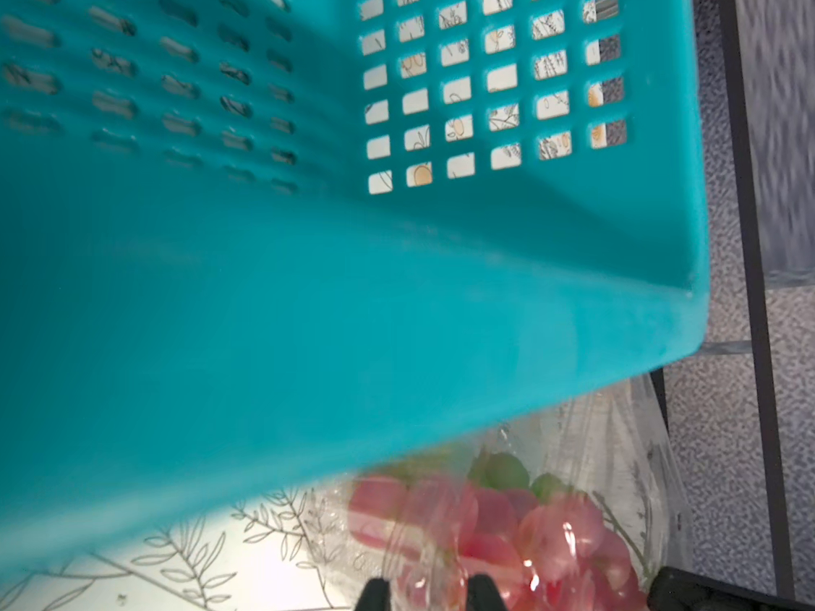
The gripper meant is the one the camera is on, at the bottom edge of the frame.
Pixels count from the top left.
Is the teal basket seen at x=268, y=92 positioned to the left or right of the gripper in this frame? Looks like left.
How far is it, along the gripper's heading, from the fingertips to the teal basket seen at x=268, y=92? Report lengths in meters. Approximately 0.094 meters.
